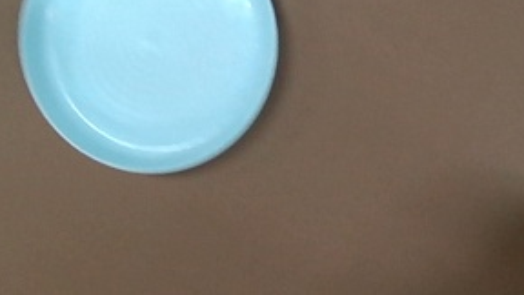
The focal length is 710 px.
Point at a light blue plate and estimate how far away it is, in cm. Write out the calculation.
Pixel: (148, 15)
Opposite edges: (20, 40), (277, 40)
Apparent size = 277 − 20 = 257 px
Real size ≈ 18.5 cm
Distance = focal length × real size ÷ apparent size = 710 × 18.5 ÷ 257 = 51.1 cm
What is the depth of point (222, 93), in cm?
50.5
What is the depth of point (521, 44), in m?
0.49
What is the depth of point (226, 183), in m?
0.52
